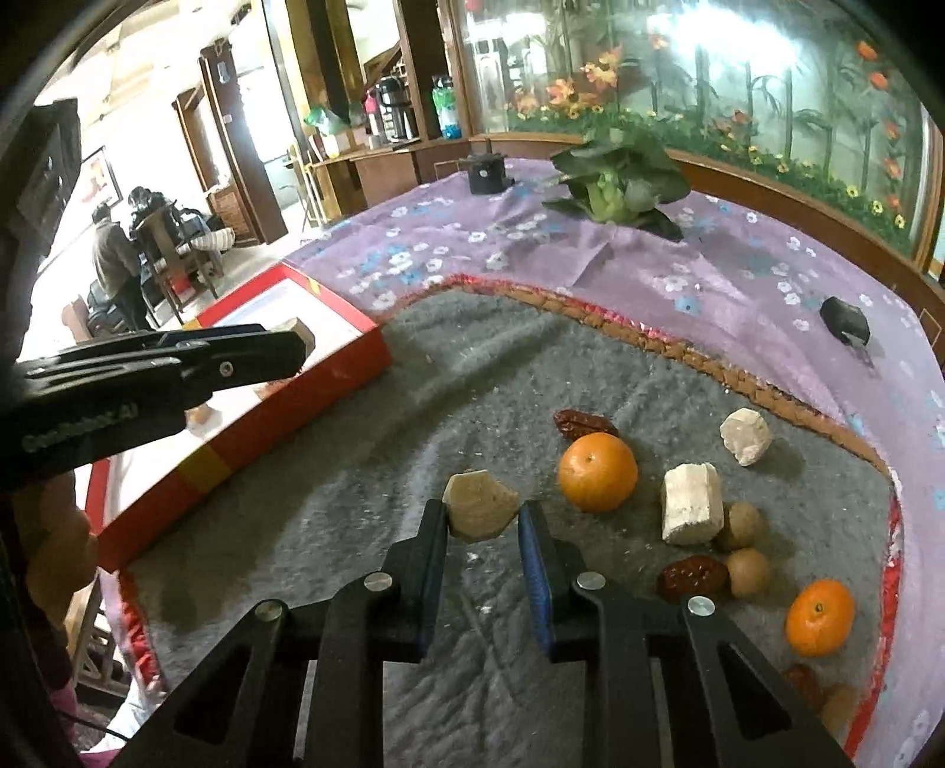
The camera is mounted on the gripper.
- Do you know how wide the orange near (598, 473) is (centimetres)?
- 3 cm.
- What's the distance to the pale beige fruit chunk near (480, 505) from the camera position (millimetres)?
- 119 mm.
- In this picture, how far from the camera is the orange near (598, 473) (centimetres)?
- 14 cm.
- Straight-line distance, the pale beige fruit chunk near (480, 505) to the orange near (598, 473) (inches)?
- 2 in.
